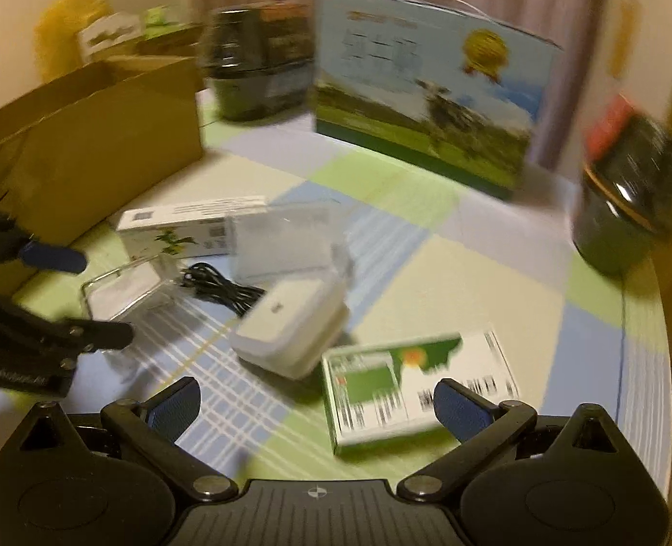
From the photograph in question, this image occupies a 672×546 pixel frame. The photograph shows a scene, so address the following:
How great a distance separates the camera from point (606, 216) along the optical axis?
280 millimetres

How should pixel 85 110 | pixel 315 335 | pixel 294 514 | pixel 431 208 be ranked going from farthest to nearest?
pixel 431 208
pixel 85 110
pixel 315 335
pixel 294 514

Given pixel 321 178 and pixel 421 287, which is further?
pixel 321 178

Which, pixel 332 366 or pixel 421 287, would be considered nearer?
pixel 332 366

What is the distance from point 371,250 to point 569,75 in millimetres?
1173

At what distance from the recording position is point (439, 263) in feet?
0.998

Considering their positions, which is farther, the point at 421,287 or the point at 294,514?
the point at 421,287

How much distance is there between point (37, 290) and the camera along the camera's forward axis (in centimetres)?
24.3

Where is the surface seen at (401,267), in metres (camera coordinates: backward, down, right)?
(-0.297, -0.005, 0.055)

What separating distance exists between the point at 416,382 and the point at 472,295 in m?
0.121

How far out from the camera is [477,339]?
21.1cm

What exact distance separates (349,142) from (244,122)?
0.164 m

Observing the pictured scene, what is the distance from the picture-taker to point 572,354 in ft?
0.801

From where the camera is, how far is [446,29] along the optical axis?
296 mm

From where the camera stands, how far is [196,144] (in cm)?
39.0

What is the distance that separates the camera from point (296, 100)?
0.529 meters

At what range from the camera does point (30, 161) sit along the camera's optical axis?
209 mm

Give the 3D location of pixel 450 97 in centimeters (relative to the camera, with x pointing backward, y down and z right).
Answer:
(-34.5, -19.2, 12.5)

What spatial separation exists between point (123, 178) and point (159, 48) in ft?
3.178

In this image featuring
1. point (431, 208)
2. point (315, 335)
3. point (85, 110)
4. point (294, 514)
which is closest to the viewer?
point (294, 514)

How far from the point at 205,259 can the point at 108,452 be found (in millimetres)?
229

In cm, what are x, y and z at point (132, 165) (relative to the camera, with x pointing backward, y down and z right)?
(-31.8, -11.5, -20.8)

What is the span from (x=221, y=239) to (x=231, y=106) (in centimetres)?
28.6
